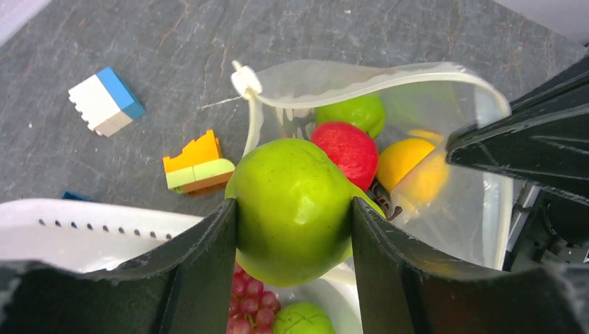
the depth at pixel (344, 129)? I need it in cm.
27.2 centimetres
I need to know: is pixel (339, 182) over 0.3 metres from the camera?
no
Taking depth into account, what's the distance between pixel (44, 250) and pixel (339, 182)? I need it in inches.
11.9 inches
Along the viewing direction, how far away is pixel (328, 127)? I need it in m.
0.276 metres
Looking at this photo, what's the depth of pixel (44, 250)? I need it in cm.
27.8 centimetres
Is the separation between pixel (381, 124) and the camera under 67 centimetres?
yes
